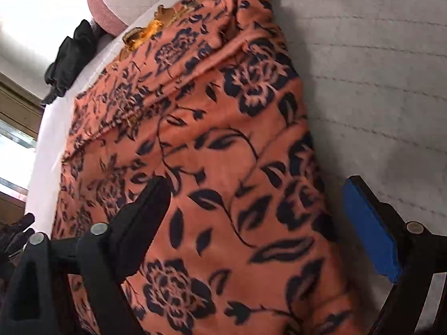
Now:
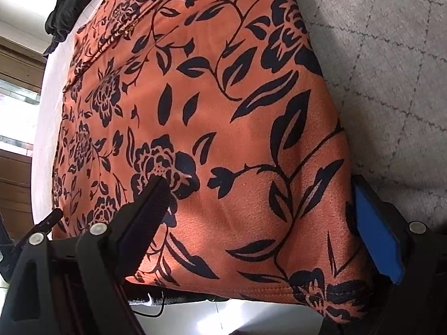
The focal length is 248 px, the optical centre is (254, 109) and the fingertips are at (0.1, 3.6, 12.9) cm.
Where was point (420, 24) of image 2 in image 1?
[435, 181]
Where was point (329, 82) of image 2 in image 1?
[341, 242]
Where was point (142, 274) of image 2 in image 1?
out of view
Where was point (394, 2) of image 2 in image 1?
[412, 156]
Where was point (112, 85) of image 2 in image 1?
[118, 188]
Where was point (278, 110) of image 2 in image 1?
[293, 269]
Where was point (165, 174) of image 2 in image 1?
[180, 294]
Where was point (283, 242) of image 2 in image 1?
out of view
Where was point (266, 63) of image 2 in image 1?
[282, 218]
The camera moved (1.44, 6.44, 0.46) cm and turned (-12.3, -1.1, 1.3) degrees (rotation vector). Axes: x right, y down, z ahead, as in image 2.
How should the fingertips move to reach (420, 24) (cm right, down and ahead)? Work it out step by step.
Match in image 1: (435, 181)
Lens distortion: too large to triangulate
Depth by eye ≈ 11.3 cm
Right of the camera ≈ 9.6 cm
Down from the camera ≈ -4.9 cm
Offset = (right, down, depth) - fingertips = (9.6, -4.9, 11.3) - (0.1, 3.6, 12.9) = (9.5, -8.5, -1.6) cm
Between the fingers? no
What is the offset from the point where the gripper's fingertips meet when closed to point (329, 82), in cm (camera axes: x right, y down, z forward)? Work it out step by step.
Match in image 1: (341, 242)
Lens distortion: too large to triangulate
Depth by eye ≈ 13.7 cm
Right of the camera ≈ 4.3 cm
Down from the camera ≈ -1.5 cm
Offset = (right, down, depth) - fingertips = (4.3, -1.5, 13.7) - (0.1, 3.6, 12.9) = (4.2, -5.1, 0.8) cm
Between the fingers? no
